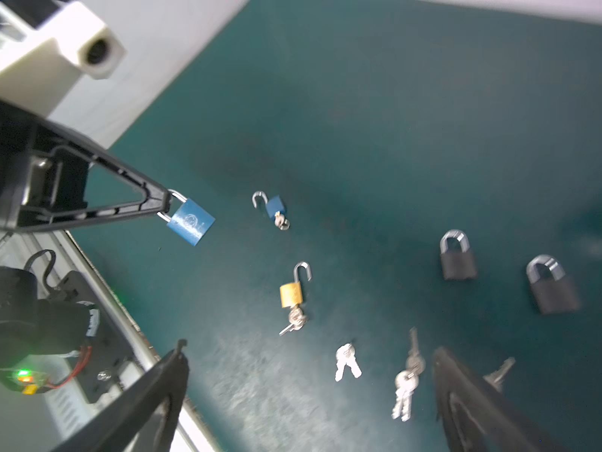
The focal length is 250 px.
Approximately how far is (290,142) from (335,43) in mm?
225

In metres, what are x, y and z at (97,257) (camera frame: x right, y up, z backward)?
(-0.341, -0.048, -0.444)

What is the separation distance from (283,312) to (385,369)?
127 mm

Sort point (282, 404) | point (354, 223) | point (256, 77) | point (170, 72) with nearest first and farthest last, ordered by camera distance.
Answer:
point (282, 404) < point (354, 223) < point (256, 77) < point (170, 72)

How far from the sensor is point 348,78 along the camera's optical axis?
1.424 ft

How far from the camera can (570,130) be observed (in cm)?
29.9

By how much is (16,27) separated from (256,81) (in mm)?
393

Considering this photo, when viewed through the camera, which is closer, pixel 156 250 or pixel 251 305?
pixel 251 305

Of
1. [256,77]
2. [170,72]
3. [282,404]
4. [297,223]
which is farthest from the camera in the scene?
[170,72]

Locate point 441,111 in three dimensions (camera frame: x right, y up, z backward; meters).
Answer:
(0.206, 0.157, -0.359)

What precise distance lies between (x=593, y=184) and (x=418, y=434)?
31.7cm

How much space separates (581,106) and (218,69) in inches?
24.33

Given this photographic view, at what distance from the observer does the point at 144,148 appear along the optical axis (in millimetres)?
520

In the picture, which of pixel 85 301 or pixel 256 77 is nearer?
pixel 85 301

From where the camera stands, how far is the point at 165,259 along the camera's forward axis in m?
0.40

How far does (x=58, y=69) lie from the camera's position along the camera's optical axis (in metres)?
0.17

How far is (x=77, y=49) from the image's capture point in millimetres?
165

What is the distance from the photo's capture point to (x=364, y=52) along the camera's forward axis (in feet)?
1.47

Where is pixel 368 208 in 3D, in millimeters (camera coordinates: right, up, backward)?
(91, 22, -337)

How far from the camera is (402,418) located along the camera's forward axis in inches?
9.79

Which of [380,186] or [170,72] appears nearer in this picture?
[380,186]

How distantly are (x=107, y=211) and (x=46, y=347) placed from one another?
0.907 feet

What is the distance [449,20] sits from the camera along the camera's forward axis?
1.378 ft
